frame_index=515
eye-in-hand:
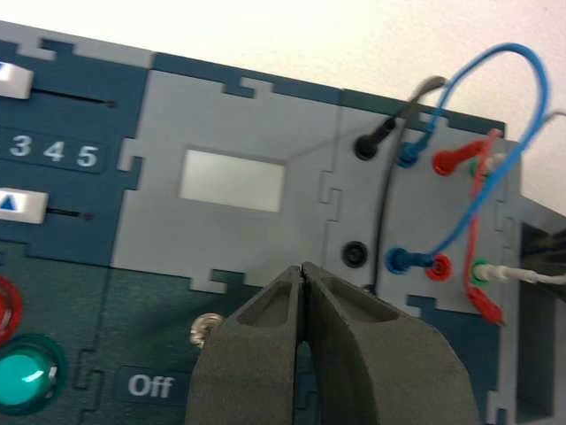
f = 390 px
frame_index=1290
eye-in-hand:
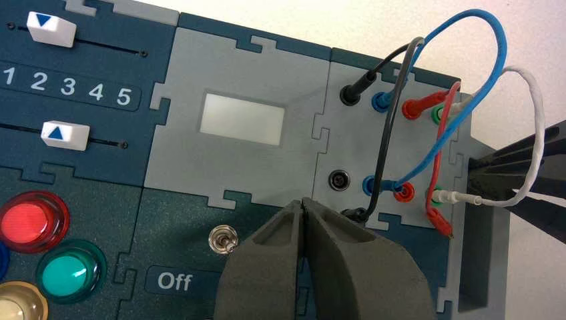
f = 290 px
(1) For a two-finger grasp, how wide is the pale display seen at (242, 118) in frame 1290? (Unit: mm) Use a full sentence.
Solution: Side to side, the width of the pale display seen at (242, 118) in frame 1290 is about 24 mm.
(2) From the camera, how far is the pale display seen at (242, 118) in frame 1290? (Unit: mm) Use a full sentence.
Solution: Seen from the camera, the pale display seen at (242, 118) in frame 1290 lies at a depth of 174 mm.
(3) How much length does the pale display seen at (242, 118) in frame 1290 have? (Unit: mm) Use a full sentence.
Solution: Tip to tip, the pale display seen at (242, 118) in frame 1290 measures about 48 mm.
